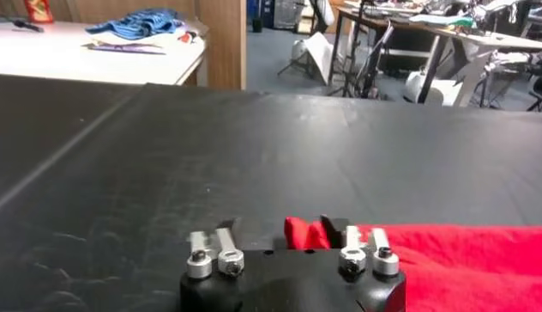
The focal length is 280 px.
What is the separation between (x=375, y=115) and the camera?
49.0cm

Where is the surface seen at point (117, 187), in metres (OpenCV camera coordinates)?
(-0.158, 0.033, 0.289)

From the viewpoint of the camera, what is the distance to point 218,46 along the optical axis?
40.09 inches

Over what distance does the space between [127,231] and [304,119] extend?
30.2cm

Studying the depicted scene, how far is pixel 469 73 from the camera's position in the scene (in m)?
1.53

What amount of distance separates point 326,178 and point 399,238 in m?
0.11

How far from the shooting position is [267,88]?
2848 millimetres

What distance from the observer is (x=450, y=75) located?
262.8 cm

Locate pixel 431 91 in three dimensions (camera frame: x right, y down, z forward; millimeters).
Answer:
(1472, -588, 2554)

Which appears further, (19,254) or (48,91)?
(48,91)

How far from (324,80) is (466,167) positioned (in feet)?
9.34

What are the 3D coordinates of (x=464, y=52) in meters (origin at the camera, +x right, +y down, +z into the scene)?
(1.729, -0.926, 2.485)

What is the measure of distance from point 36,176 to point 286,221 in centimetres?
26.8

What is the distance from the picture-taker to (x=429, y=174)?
0.35 m

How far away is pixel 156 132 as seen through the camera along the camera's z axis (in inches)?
15.23

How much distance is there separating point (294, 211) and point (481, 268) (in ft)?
0.53

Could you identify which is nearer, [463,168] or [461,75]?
[463,168]

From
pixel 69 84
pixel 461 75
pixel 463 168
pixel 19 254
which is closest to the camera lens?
pixel 19 254

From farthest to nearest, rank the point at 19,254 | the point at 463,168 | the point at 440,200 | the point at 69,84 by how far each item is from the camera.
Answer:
the point at 69,84 > the point at 463,168 > the point at 440,200 > the point at 19,254

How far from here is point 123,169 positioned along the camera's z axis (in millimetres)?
314

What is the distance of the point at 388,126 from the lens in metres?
0.46

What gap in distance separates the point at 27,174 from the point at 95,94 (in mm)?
228

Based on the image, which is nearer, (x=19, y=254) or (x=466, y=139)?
(x=19, y=254)
